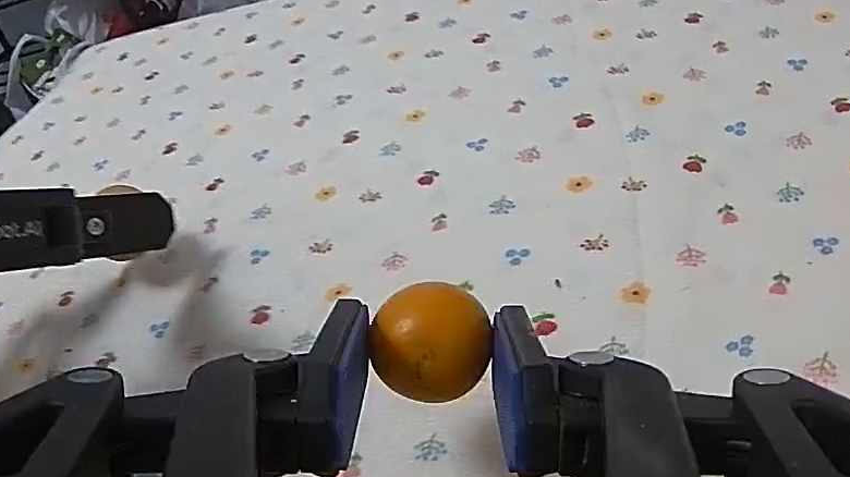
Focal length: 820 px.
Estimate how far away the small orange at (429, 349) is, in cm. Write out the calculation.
Real span ~ 2.0 cm
Opposite edges: (429, 282), (429, 402)
Span in the image = 402 - 282 = 120 px
Depth = focal length * real span / span in the image = 820 * 2.0 / 120 = 13.7 cm
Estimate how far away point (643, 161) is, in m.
0.252
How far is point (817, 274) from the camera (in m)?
0.196
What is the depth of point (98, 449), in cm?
7.6
